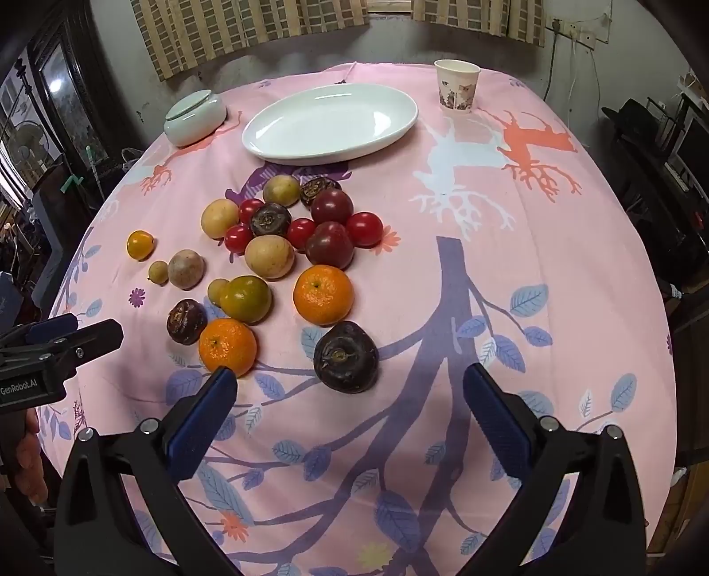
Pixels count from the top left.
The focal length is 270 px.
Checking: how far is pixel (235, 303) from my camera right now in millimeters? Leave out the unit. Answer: 198
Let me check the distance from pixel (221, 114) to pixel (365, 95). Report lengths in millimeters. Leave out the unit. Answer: 290
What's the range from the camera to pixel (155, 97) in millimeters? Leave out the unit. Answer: 829
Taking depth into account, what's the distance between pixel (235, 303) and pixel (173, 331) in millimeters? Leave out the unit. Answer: 74
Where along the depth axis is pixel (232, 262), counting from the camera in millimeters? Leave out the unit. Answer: 257
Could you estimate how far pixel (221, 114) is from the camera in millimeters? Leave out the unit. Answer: 420
